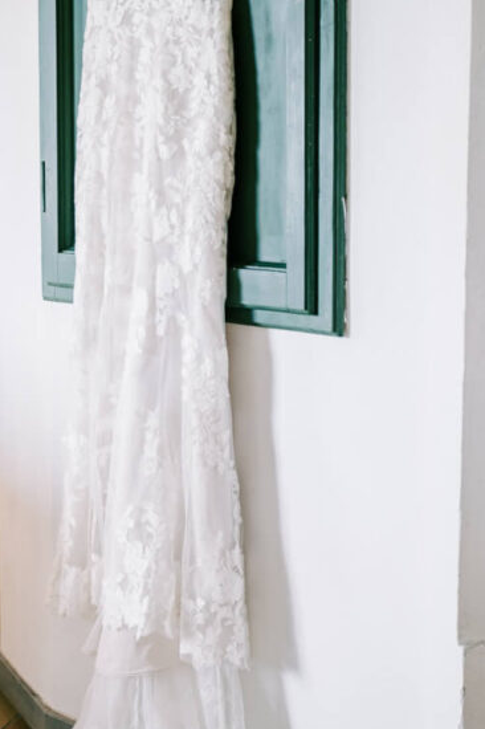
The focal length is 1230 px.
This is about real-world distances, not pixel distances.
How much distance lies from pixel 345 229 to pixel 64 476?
3.26 feet

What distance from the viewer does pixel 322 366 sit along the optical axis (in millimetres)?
2384

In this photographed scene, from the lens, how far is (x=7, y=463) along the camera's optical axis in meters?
3.24

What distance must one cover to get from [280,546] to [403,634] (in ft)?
1.02

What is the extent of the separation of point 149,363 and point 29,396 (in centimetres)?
69

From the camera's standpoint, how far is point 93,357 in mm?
2679

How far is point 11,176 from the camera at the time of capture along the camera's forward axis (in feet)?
10.1

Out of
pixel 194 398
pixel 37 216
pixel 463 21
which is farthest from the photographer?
pixel 37 216

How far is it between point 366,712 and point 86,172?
1.25 meters

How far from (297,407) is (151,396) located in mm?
303

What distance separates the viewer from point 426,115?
2176 millimetres

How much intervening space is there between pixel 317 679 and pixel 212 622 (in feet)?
0.77

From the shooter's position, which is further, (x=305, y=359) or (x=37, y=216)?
(x=37, y=216)

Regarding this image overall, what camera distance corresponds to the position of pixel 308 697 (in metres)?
2.51

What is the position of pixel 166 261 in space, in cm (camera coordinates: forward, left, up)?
(248, 15, 21)

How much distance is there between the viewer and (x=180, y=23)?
7.94 ft

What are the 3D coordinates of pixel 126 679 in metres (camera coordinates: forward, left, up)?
(2.56, 0.24, -0.65)

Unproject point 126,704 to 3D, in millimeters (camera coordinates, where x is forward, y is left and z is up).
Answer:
(2563, 239, -697)

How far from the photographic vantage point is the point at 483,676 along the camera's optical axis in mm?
2217

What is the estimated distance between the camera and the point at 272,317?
7.98ft

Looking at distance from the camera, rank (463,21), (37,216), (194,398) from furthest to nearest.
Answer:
(37,216) → (194,398) → (463,21)

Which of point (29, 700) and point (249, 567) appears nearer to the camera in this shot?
point (249, 567)

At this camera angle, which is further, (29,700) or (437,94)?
(29,700)
